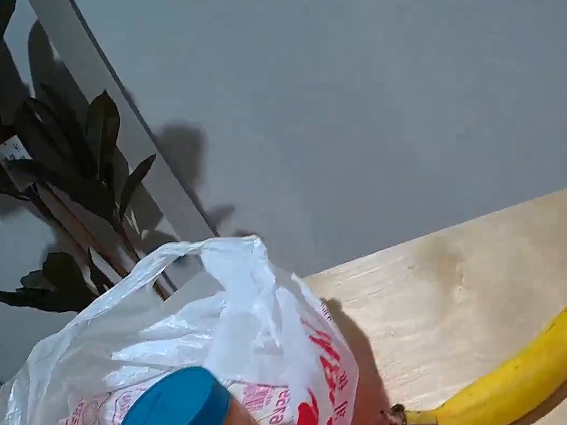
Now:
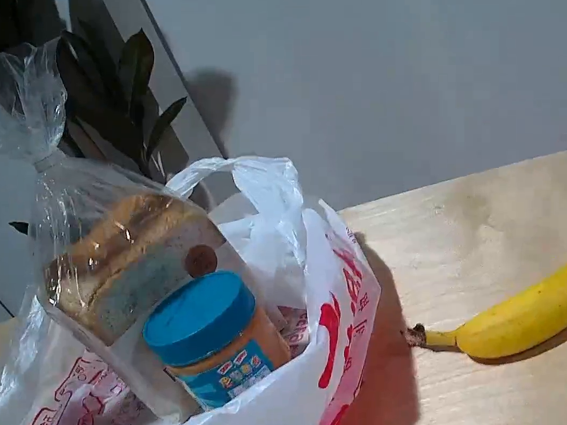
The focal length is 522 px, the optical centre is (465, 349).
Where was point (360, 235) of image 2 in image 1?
[335, 303]
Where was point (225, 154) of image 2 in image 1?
[197, 209]
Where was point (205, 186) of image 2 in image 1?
[171, 271]
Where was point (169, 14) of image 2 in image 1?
[132, 72]
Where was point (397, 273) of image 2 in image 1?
[375, 343]
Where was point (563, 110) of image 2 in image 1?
[532, 139]
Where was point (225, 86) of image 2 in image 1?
[194, 138]
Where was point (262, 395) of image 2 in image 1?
out of view
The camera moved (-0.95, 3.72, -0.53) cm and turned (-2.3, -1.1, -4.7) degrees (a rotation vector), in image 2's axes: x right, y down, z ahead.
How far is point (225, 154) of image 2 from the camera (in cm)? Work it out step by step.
In image 1: (197, 209)
Lens distortion: too large to triangulate
Depth ~ 162.8 cm
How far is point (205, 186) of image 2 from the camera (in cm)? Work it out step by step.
In image 1: (171, 271)
Lens distortion: too large to triangulate
Depth ~ 47.8 cm
